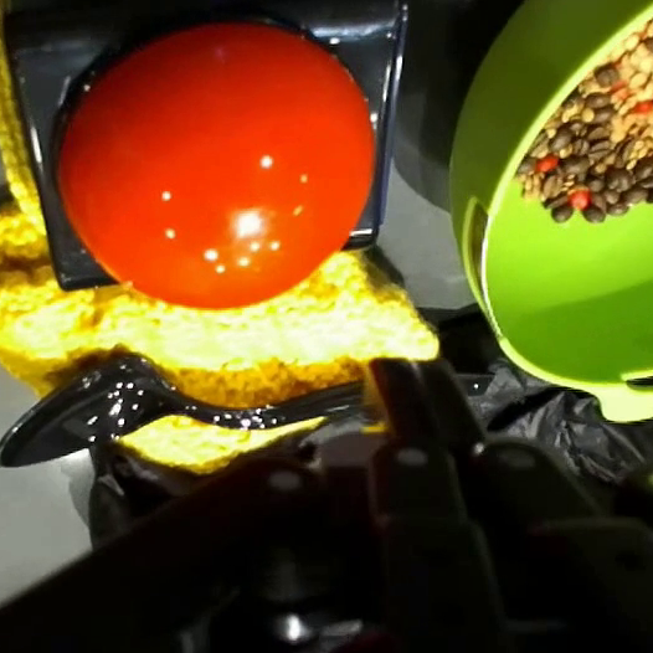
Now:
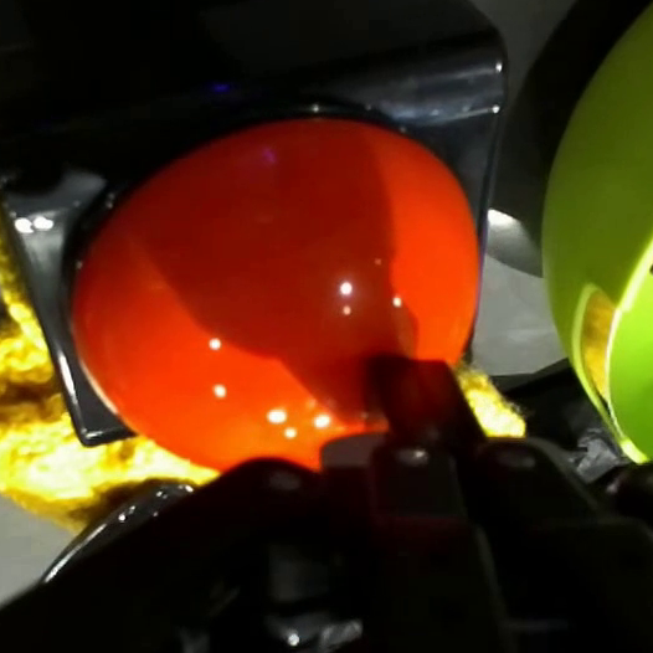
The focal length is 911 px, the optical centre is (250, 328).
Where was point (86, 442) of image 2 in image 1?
[64, 288]
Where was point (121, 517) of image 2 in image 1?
[86, 383]
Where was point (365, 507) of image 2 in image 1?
on the gripper
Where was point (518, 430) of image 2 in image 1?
[432, 347]
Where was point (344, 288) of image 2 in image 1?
[263, 150]
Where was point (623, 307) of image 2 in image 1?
[495, 211]
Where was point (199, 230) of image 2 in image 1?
[158, 96]
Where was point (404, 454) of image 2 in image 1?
on the gripper
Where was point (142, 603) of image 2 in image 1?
on the gripper
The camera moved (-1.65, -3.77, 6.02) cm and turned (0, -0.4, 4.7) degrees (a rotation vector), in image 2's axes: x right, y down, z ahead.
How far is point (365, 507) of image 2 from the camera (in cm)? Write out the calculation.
In image 1: it moves with the camera, so can't triangulate
Depth ~ 12.1 cm
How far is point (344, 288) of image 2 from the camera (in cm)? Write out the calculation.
In image 1: (263, 150)
Lens distortion: small
Corrected for the turn = (263, 150) rotated by (0, 0.4, -4.7) degrees = (255, 149)
Shift in y = 149 - 288 = -139 px
Pixels from centre = 149 - 328 = -179 px
Depth = (focal length * move down - pixels from centre * move ahead) / shift = (911 * (-3.77) - (-179) * 6.02) / (-139) = (-3434.47 - (-1077.58)) / (-139) = -2356.89 / (-139) = 17.0 cm
